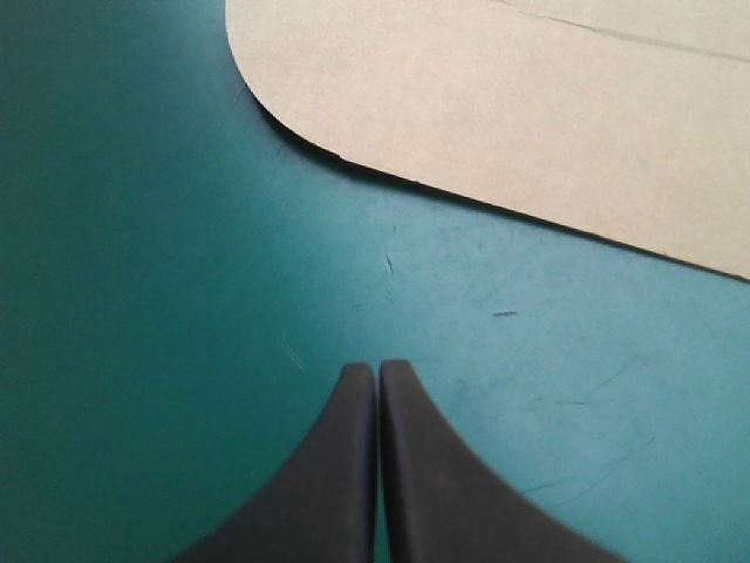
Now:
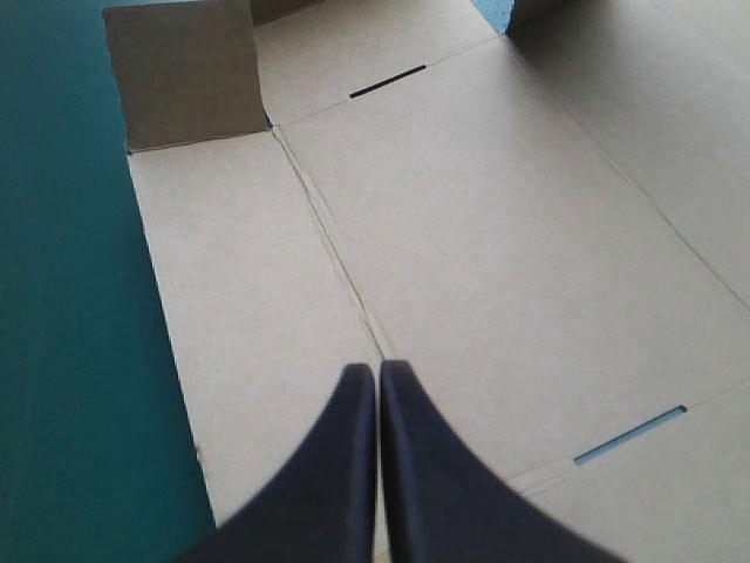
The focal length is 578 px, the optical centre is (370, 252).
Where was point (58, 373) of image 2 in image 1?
[18, 198]
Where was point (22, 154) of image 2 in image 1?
out of view
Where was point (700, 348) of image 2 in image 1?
out of view
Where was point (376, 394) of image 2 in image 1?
on the gripper
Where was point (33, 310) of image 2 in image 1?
out of view
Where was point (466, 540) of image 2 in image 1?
on the gripper
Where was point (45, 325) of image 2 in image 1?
out of view
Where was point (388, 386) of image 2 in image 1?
on the gripper
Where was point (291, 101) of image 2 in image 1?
out of view
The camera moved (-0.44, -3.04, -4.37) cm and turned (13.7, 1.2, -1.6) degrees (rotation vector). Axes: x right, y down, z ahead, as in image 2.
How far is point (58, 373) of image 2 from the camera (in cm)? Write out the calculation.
Match in image 1: (18, 198)
Lens distortion: small
Without the rotation = (18, 198) rotated by (-13.7, -1.2, 1.6) degrees = (-1, 327)
Parallax in x = -1 - 58 = -59 px
Pixels from centre = -1 - 370 = -371 px
Depth = (focal length × move right - pixels from centre × move ahead) / parallax = (578 × (-0.44) - (-371) × (-4.37)) / (-59) = (-254.32 - 1621.27) / (-59) = -1875.59 / (-59) = 31.8 cm
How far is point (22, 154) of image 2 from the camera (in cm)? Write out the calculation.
Match in image 1: out of view, so can't triangulate
Depth ≈ 43.6 cm
